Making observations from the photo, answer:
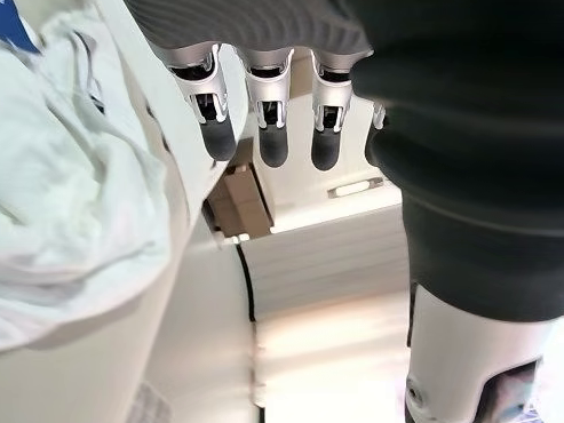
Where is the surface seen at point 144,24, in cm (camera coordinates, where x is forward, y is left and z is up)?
(8.5, 3.1, 4.2)

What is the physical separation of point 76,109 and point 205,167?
397mm

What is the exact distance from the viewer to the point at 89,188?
266mm

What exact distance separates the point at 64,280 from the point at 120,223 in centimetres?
5.4

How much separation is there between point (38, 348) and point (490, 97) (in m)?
0.285

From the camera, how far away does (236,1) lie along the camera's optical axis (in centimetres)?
7.0

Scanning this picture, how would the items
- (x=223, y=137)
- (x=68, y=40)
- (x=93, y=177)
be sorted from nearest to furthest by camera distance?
(x=223, y=137) → (x=93, y=177) → (x=68, y=40)

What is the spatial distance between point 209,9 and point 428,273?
0.218 ft

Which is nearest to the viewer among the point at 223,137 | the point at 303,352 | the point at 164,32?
the point at 164,32

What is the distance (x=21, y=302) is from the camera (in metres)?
0.212

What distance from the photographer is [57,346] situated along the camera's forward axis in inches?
9.79

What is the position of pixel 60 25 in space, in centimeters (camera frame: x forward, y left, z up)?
(34.6, 20.5, 17.0)

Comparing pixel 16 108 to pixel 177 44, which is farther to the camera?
pixel 16 108

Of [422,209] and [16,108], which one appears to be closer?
[422,209]

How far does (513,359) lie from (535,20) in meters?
0.053

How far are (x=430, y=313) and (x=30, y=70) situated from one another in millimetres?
335

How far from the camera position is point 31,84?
0.275m

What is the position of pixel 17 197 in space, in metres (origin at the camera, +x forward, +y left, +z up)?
(0.232, 0.168, 0.008)

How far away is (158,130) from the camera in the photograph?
500 millimetres

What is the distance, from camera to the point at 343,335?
2157 mm

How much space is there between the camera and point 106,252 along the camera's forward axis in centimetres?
26.5

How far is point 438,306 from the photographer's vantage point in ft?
0.213

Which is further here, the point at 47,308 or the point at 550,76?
the point at 47,308
